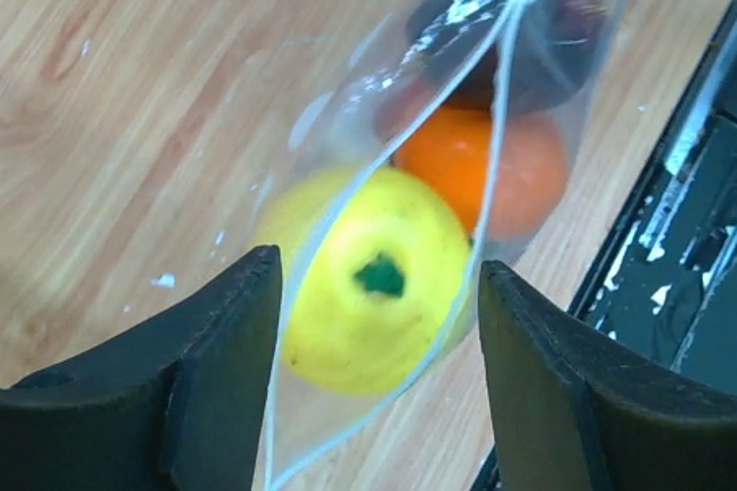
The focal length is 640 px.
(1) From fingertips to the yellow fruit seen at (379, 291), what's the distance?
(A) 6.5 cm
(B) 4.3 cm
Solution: B
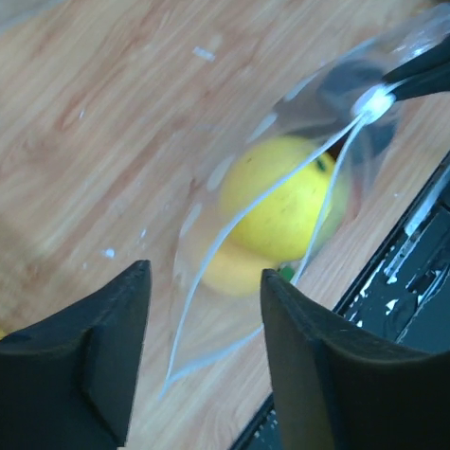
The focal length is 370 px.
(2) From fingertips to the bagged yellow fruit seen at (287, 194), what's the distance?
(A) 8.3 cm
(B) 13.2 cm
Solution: A
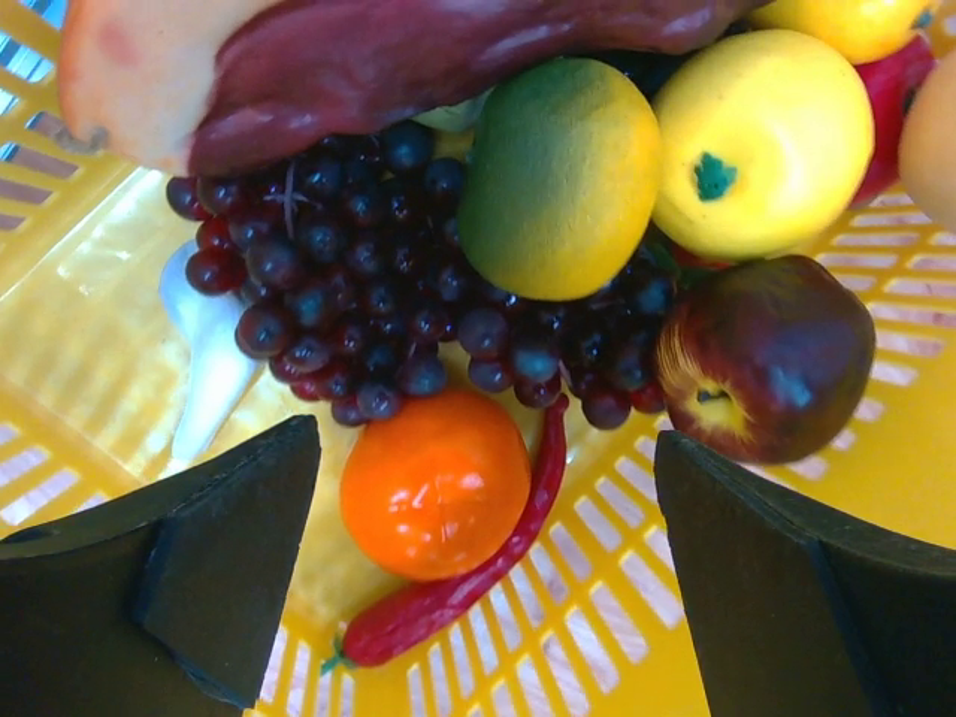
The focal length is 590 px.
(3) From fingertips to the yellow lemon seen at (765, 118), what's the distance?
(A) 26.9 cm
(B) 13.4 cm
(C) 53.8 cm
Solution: B
